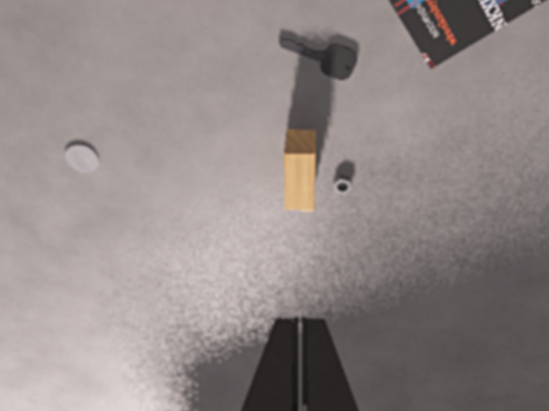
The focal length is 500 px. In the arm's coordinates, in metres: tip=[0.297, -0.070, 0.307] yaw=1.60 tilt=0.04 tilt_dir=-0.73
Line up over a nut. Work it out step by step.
Nut: pixel (341, 188)
Spot straight below the gripper: (309, 57)
Offset right in the picture: about 0.026 m
Offset up in the picture: about -0.106 m
Picture right, in the arm's axes = (cos(yaw), sin(yaw)) = (cos(1.60), sin(1.60)) = (-0.029, 1.000)
Picture up, in the arm's axes = (-sin(yaw), cos(yaw)) = (-1.000, -0.029)
Move = offset right * picture right + offset up * picture up = 0.026 * (-0.029, 1.000) + (-0.106) * (-1.000, -0.029) = (0.105, 0.029) m
Target = tip + move = (0.297, -0.070) + (0.105, 0.029) = (0.402, -0.041) m
Distance to move = sqrt(0.105^2 + 0.029^2) = 0.109 m
Lined up to begin with (within 0.02 m)? 0.109 >= 0.02, so no
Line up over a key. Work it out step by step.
Key: pixel (326, 57)
Spot straight below the gripper: (309, 57)
Offset right in the picture: about 0.012 m
Offset up in the picture: about 0.001 m
Picture right, in the arm's axes = (cos(yaw), sin(yaw)) = (cos(1.60), sin(1.60)) = (-0.029, 1.000)
Picture up, in the arm's axes = (-sin(yaw), cos(yaw)) = (-1.000, -0.029)
Move = offset right * picture right + offset up * picture up = 0.012 * (-0.029, 1.000) + 0.001 * (-1.000, -0.029) = (-0.001, 0.012) m
Target = tip + move = (0.297, -0.070) + (-0.001, 0.012) = (0.296, -0.058) m
Distance to move = sqrt((-0.001)^2 + 0.012^2) = 0.012 m
Lined up to begin with (within 0.02 m)? 0.012 < 0.02, so yes
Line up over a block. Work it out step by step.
Block: pixel (299, 168)
Spot straight below the gripper: (309, 57)
Offset right in the picture: about -0.005 m
Offset up in the picture: about -0.068 m
Picture right, in the arm's axes = (cos(yaw), sin(yaw)) = (cos(1.60), sin(1.60)) = (-0.029, 1.000)
Picture up, in the arm's axes = (-sin(yaw), cos(yaw)) = (-1.000, -0.029)
Move = offset right * picture right + offset up * picture up = -0.005 * (-0.029, 1.000) + (-0.068) * (-1.000, -0.029) = (0.068, -0.003) m
Target = tip + move = (0.297, -0.070) + (0.068, -0.003) = (0.365, -0.073) m
Distance to move = sqrt(0.068^2 + (-0.003)^2) = 0.068 m
Lined up to begin with (within 0.02 m)? 0.068 >= 0.02, so no
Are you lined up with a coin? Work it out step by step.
Coin: pixel (83, 158)
Spot straight below the gripper: (309, 57)
Offset right in the picture: about -0.170 m
Offset up in the picture: about -0.082 m
Picture right, in the arm's axes = (cos(yaw), sin(yaw)) = (cos(1.60), sin(1.60)) = (-0.029, 1.000)
Picture up, in the arm's axes = (-sin(yaw), cos(yaw)) = (-1.000, -0.029)
Move = offset right * picture right + offset up * picture up = -0.170 * (-0.029, 1.000) + (-0.082) * (-1.000, -0.029) = (0.087, -0.168) m
Target = tip + move = (0.297, -0.070) + (0.087, -0.168) = (0.384, -0.238) m
Distance to move = sqrt(0.087^2 + (-0.168)^2) = 0.189 m
Lined up (within 0.02 m)? 0.189 >= 0.02, so no
